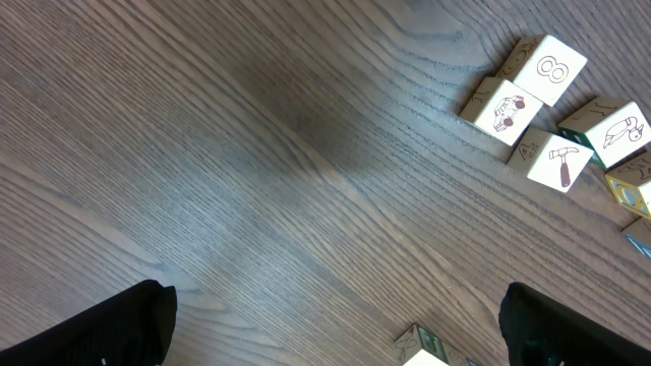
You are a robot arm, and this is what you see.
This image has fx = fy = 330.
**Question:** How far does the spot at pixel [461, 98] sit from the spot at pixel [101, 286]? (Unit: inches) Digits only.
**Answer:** 13.1

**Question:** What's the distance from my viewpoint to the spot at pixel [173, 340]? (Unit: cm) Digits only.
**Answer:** 30.8

